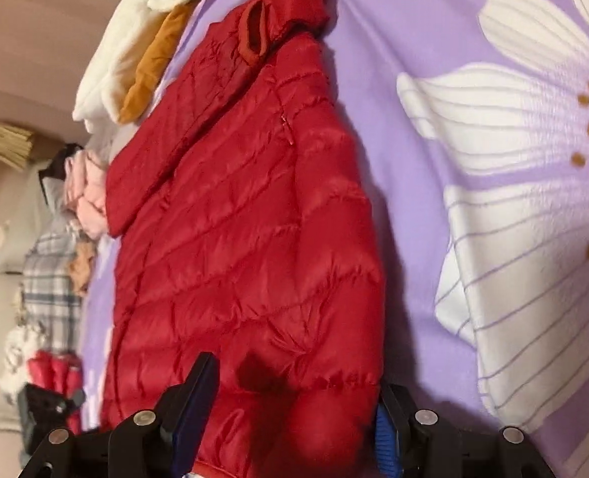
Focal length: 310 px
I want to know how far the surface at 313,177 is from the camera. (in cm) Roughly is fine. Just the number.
13
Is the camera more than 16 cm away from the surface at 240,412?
No
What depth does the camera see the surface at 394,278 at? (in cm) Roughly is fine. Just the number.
11
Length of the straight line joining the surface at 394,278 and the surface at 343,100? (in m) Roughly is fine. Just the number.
0.10
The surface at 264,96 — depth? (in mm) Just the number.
196
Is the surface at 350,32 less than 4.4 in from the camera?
No
